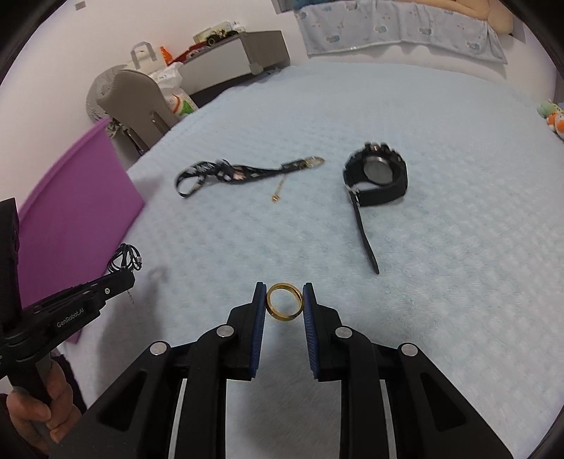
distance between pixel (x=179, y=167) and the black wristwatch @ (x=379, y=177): 37.3 centimetres
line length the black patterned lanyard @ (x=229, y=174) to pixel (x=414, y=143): 27.1 centimetres
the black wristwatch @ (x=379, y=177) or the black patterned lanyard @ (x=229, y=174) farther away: the black patterned lanyard
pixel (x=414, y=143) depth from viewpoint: 25.0 centimetres
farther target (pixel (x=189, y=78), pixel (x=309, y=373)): pixel (x=189, y=78)
